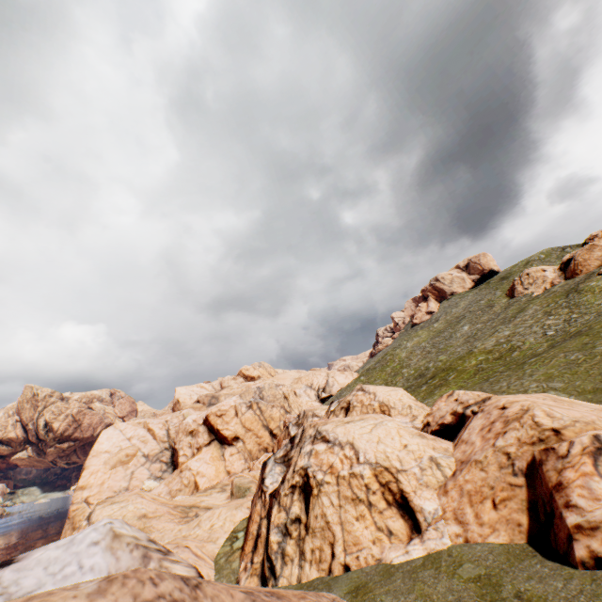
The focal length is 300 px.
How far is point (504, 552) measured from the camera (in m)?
9.38

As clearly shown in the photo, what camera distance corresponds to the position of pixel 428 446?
15.4 metres

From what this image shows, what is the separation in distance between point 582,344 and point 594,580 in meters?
27.9

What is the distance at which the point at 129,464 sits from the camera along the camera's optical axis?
214 feet

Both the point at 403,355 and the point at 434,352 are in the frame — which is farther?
the point at 403,355

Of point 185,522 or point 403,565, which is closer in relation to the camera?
point 403,565

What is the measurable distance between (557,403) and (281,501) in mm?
15194

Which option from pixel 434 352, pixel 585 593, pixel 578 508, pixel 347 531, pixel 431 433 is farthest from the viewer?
pixel 434 352

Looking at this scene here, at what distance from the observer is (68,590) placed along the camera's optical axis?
426 centimetres

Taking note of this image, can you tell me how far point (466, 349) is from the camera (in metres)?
58.6

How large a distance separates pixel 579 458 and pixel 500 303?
79.0 meters

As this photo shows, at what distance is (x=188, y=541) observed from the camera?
19.0 metres

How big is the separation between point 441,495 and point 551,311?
5069 cm

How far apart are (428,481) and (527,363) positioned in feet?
80.9

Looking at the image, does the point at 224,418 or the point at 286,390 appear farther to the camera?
the point at 286,390

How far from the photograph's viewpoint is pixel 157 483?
62562 millimetres

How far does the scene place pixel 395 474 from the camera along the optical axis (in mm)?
14195

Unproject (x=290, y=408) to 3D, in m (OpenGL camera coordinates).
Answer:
(-2.56, -25.49, -71.25)

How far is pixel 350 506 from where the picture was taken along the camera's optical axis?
45.4 ft

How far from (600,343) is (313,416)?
3476 centimetres

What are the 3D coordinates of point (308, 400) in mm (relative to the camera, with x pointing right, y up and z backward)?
(1828, -25716, -78000)

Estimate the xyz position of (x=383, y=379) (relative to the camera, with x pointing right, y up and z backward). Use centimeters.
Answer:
(1994, -1903, -7294)

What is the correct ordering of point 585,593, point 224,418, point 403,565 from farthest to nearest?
point 224,418 → point 403,565 → point 585,593
